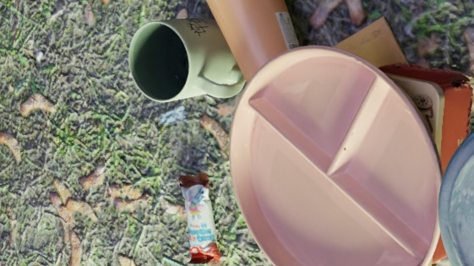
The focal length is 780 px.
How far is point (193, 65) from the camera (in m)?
0.764
